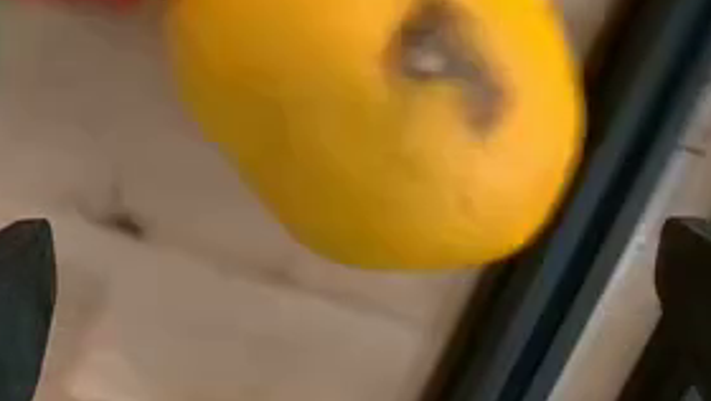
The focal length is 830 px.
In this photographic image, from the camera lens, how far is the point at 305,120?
135 mm

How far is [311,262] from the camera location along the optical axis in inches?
8.04

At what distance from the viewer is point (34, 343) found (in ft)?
0.323

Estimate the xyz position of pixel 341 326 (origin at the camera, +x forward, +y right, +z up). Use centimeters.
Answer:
(21.2, -0.4, -3.1)

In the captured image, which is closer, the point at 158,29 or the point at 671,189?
the point at 158,29

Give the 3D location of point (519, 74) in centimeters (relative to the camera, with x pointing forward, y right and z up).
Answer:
(13.9, 2.7, 2.1)

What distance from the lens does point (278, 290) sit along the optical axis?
0.672 feet

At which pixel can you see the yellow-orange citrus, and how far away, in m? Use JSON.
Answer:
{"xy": [374, 46], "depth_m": 0.130}

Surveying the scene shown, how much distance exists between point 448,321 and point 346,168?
0.091 m

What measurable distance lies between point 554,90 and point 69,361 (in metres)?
0.132

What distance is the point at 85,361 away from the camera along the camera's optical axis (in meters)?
0.201

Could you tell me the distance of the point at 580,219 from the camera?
196mm

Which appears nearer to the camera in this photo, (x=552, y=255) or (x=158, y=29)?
(x=158, y=29)

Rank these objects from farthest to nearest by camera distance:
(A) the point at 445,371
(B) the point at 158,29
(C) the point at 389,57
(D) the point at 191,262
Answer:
(A) the point at 445,371 > (D) the point at 191,262 > (B) the point at 158,29 > (C) the point at 389,57

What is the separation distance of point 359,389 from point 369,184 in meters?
0.096

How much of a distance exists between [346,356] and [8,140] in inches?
3.90

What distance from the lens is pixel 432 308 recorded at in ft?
0.709

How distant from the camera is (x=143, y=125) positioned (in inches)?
7.21
